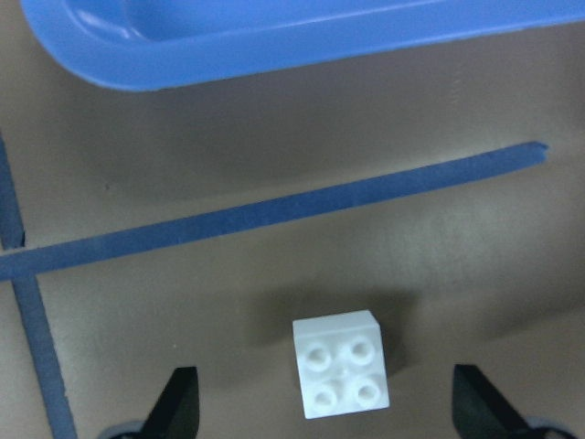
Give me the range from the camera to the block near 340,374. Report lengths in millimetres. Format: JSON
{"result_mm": 156}
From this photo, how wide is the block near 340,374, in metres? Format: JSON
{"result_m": 0.032}
